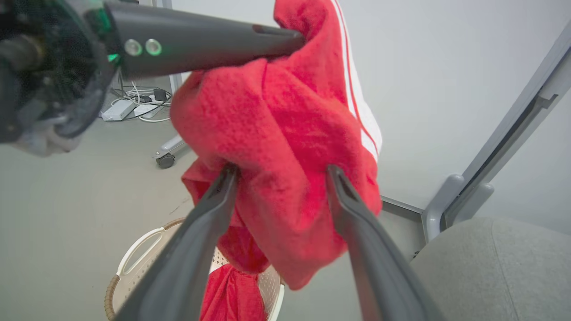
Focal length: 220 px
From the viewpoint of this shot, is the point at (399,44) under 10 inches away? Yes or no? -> no
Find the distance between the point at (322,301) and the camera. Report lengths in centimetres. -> approx. 52 centimetres
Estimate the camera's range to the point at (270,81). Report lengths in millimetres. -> approx. 88 millimetres
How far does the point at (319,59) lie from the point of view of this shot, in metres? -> approx. 0.09 metres
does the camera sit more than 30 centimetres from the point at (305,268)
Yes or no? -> no
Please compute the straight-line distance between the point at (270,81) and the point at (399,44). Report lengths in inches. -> approx. 21 inches
